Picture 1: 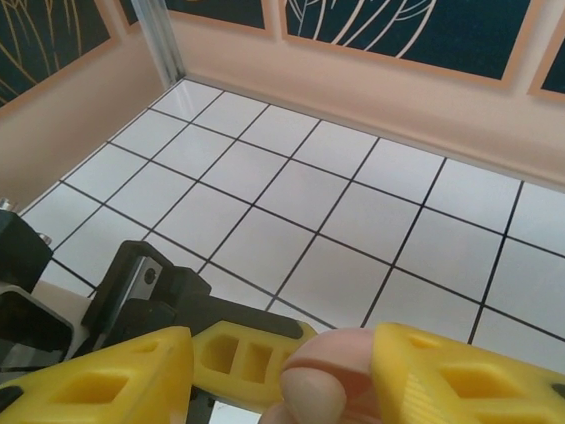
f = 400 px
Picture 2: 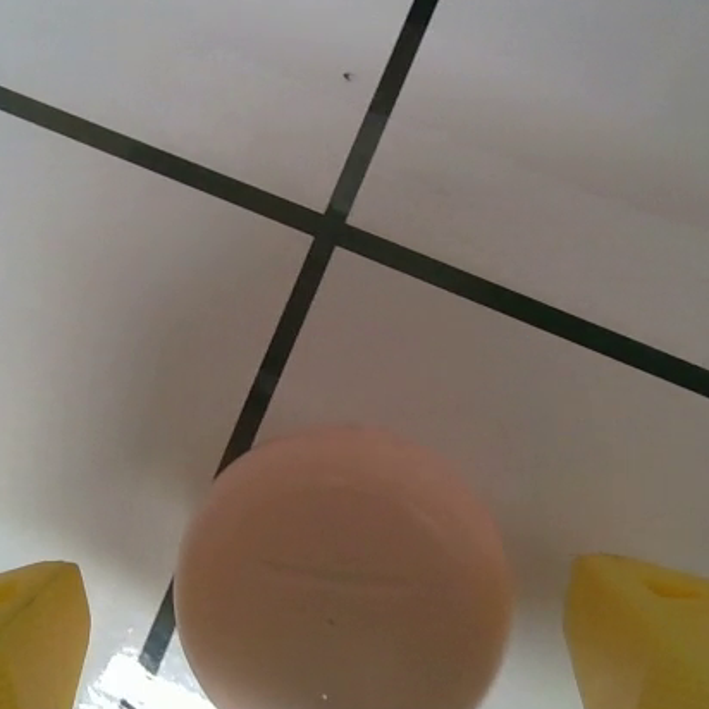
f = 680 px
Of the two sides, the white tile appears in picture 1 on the right.
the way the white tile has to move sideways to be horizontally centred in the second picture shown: right.
